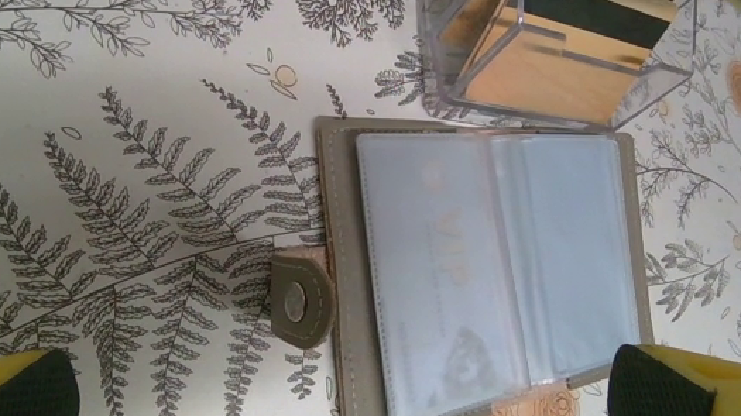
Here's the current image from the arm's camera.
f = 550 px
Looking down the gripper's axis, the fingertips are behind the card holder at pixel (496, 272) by 9 cm.
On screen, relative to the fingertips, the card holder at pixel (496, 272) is higher.
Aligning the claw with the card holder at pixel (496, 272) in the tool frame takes 6 cm to the right and 5 cm down.
